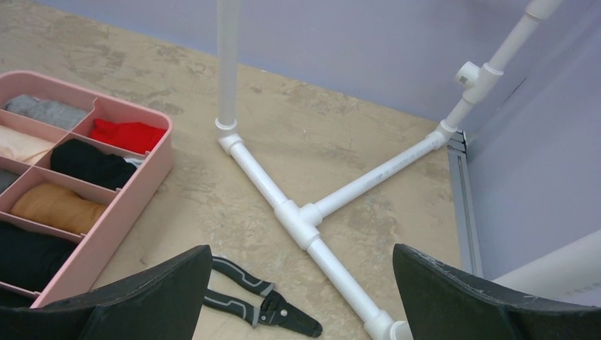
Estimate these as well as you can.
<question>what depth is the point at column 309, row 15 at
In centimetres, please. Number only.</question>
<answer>56.8</answer>
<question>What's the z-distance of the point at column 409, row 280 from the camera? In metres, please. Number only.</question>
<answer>0.122</answer>
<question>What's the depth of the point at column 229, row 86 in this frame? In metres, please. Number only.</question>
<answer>0.413</answer>
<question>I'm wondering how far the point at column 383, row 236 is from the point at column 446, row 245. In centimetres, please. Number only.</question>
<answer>10.4</answer>
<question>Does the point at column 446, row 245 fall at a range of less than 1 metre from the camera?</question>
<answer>Yes</answer>
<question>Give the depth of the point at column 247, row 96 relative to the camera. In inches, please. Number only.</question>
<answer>23.5</answer>
